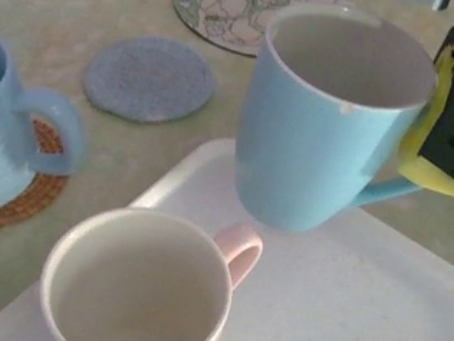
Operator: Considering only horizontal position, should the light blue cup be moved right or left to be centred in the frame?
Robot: left
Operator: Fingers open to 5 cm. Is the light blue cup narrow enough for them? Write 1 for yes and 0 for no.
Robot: 0
